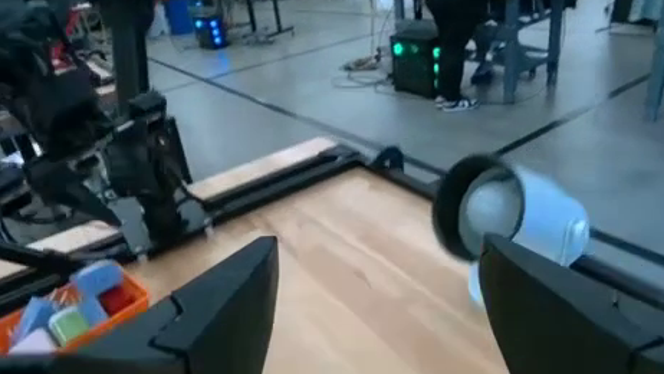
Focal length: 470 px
Can you tell how far pixel (516,238) is from the camera in inches? Reply in plain English.
From the viewpoint of this photo, pixel (516,238) is 16.7 in away.
Can you tell how far pixel (467,10) is from the camera in inches? Reply in plain English.
From the viewpoint of this photo, pixel (467,10) is 125.2 in away.
Can you tell how far pixel (595,115) is from the camera in inches? Reply in plain English.
From the viewpoint of this photo, pixel (595,115) is 121.6 in away.
Can you tell how far pixel (538,314) is from the camera in inches? Reply in plain English.
From the viewpoint of this photo, pixel (538,314) is 3.2 in away.
Can you tell how far pixel (444,46) is from the camera in inches? Reply in plain English.
From the viewpoint of this photo, pixel (444,46) is 134.1 in away.
Can you tell how far pixel (69,240) is from the camera in inches? Reply in plain English.
From the viewpoint of this photo, pixel (69,240) is 30.9 in away.
